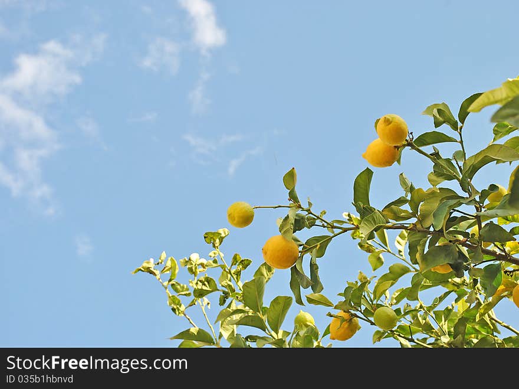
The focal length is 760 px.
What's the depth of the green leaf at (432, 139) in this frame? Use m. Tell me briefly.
The green leaf at (432, 139) has a depth from the camera of 1.46 meters.
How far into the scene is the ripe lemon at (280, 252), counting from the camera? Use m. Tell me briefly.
The distance between the lens and the ripe lemon at (280, 252) is 1.41 meters.
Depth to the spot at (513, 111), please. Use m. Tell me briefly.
The depth of the spot at (513, 111) is 1.00 meters.
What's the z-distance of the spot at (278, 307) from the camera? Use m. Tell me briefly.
Along the camera's viewing axis, the spot at (278, 307) is 1.49 meters out.
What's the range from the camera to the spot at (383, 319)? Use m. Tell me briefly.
Seen from the camera, the spot at (383, 319) lies at a depth of 1.50 meters.
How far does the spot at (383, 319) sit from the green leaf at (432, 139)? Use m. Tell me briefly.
The green leaf at (432, 139) and the spot at (383, 319) sit about 0.37 meters from each other.
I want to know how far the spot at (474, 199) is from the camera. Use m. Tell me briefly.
Along the camera's viewing axis, the spot at (474, 199) is 1.34 meters out.
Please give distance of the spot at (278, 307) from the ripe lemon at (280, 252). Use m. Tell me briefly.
The 3D distance between the spot at (278, 307) and the ripe lemon at (280, 252) comes to 0.14 meters.
